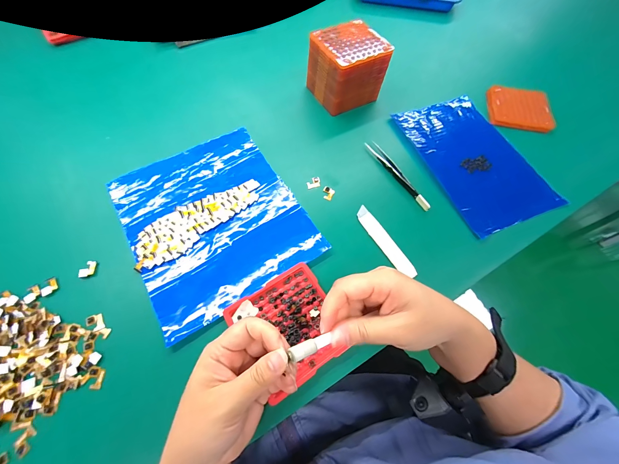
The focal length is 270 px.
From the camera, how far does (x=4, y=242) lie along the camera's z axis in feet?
1.003

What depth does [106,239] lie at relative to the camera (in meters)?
0.311

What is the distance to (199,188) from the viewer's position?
350 millimetres

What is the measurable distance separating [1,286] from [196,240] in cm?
20.3

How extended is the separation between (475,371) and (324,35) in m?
0.433

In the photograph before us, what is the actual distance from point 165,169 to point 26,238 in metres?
0.168

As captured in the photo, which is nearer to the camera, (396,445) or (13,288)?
(396,445)

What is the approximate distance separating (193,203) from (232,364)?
8.08 inches

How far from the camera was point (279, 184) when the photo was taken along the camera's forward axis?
35.1cm

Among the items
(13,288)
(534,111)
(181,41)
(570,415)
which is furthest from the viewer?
(181,41)

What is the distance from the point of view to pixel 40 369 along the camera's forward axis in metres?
0.248

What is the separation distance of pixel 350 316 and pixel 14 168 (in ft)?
1.567

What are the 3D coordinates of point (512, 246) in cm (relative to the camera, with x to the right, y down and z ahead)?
(25.1, 1.8, 33.1)

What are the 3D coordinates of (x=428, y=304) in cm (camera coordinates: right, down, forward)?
(8.9, 5.5, 20.1)

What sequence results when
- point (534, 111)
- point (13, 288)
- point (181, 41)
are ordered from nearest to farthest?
point (13, 288) < point (534, 111) < point (181, 41)

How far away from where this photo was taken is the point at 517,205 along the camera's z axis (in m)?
0.358

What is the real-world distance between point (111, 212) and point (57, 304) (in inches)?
4.48

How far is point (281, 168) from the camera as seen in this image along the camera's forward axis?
1.196 feet

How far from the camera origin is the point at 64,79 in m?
0.435

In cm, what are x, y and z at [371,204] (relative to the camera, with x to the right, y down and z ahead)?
(7.9, -3.6, 34.1)

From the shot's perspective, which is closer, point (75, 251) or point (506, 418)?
point (506, 418)

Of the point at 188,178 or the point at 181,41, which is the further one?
the point at 181,41

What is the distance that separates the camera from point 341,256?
318 millimetres
